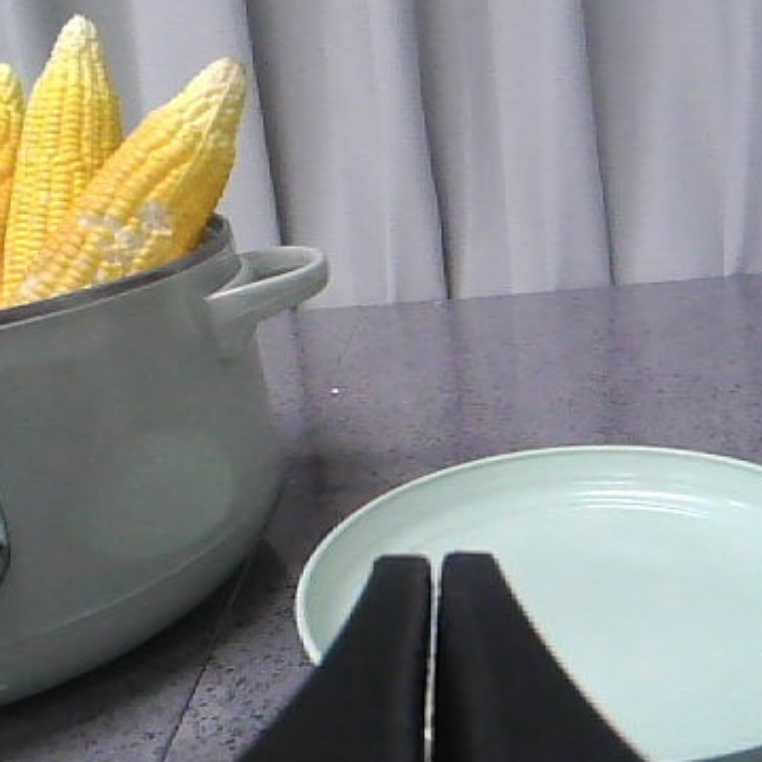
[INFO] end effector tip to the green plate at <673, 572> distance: 27.7 cm.
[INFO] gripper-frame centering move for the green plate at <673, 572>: Right by 8.8 cm, down by 13.4 cm.
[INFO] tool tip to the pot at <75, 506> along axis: 18.7 cm.
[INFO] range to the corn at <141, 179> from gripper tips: 31.3 cm.
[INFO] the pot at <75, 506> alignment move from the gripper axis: Left by 10.8 cm, down by 8.4 cm.
